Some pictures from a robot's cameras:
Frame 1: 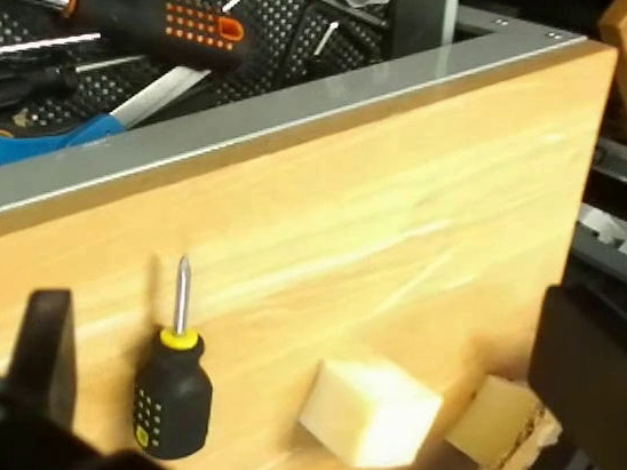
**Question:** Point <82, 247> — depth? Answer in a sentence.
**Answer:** The camera is 0.325 metres from point <82, 247>.

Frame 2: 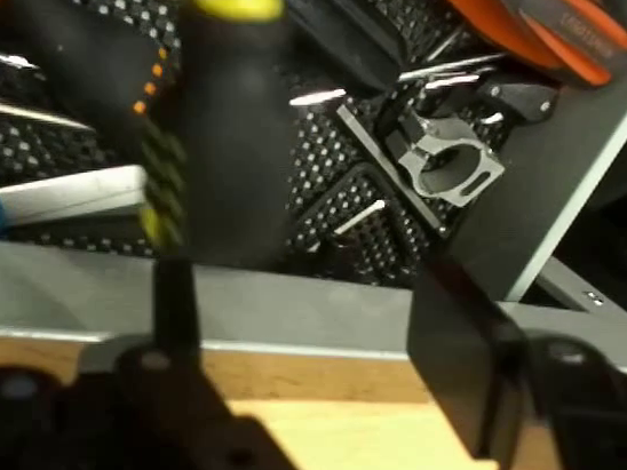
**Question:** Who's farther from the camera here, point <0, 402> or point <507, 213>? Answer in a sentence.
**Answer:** Point <507, 213> lies farther out.

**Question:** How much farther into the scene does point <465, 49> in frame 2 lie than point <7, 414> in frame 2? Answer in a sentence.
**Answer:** Point <465, 49> in frame 2 is farther by 0.215 metres.

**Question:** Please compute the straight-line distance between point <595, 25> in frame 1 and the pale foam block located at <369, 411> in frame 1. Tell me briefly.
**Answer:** roughly 0.554 metres

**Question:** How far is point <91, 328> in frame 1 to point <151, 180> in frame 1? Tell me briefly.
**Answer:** Roughly 0.067 metres in a straight line.

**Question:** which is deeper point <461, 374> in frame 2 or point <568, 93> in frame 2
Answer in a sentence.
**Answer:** Point <568, 93> in frame 2 is the farther one.

